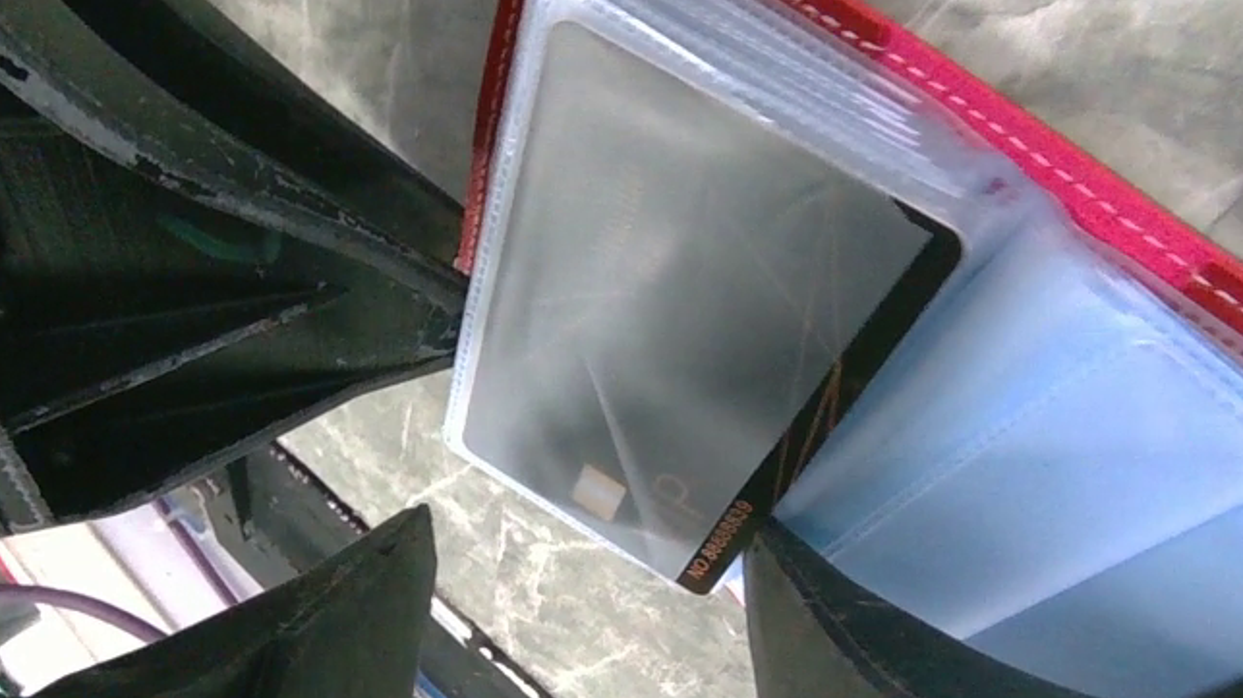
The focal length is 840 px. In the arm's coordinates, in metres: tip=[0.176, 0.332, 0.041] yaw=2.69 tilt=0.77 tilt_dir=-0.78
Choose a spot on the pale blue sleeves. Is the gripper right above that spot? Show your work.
Pale blue sleeves: pixel (1116, 484)
Where the gripper would land: (596, 517)
Gap right in the image ≈ 0.072 m
Gap up in the image ≈ 0.040 m
Image right, in the arm's axes = (cos(yaw), sin(yaw)) = (cos(2.69), sin(2.69)) = (-0.900, 0.436)
Image up, in the arm's axes = (-sin(yaw), cos(yaw)) = (-0.436, -0.900)
Move = gap right × image right + gap up × image up = 0.072 × (-0.900, 0.436) + 0.040 × (-0.436, -0.900) = (-0.082, -0.005) m
Target = tip + move = (0.176, 0.332) + (-0.082, -0.005) = (0.094, 0.327) m
Length of the move = √((-0.082)² + (-0.005)²) = 0.082 m
Lined up (within 0.02 m)? 0.082 ≥ 0.02, so no
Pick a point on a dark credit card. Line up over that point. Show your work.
Dark credit card: pixel (693, 329)
Where the gripper would land: (596, 517)
Gap right in the image ≈ 0.017 m
Gap up in the image ≈ 0.045 m
Image right, in the arm's axes = (cos(yaw), sin(yaw)) = (cos(2.69), sin(2.69)) = (-0.900, 0.436)
Image up, in the arm's axes = (-sin(yaw), cos(yaw)) = (-0.436, -0.900)
Move = gap right × image right + gap up × image up = 0.017 × (-0.900, 0.436) + 0.045 × (-0.436, -0.900) = (-0.035, -0.033) m
Target = tip + move = (0.176, 0.332) + (-0.035, -0.033) = (0.141, 0.299) m
Length of the move = √((-0.035)² + (-0.033)²) = 0.048 m
Lined up before the move (within 0.02 m)? 0.048 ≥ 0.02, so no
